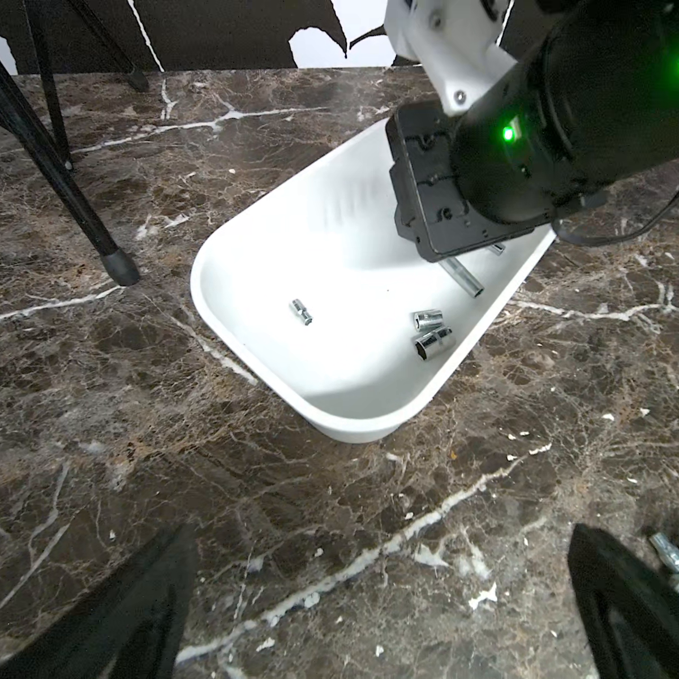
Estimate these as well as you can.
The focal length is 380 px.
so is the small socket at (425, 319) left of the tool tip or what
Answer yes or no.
No
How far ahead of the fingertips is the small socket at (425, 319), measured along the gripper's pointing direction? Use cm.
19.7
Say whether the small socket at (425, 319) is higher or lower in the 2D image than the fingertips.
Higher
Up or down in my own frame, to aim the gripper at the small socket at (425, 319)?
down
